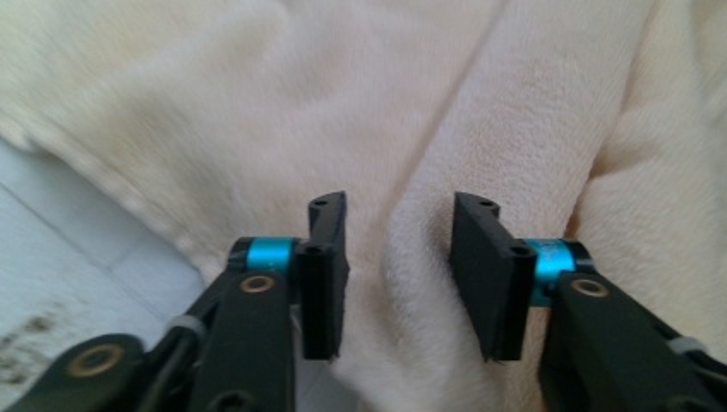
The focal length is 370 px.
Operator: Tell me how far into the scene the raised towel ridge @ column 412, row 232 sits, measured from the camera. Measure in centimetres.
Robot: That's 10.8 cm.
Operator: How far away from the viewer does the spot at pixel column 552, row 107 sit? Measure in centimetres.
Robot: Maybe 14.1 cm.
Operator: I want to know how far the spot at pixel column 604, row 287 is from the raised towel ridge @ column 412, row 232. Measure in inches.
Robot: About 2.0 in.
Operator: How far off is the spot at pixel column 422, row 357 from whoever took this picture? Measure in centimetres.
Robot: Depth: 8.9 cm.
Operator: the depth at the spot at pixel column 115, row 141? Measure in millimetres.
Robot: About 136 mm from the camera.
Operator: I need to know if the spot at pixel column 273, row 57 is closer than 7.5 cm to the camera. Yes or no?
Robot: No
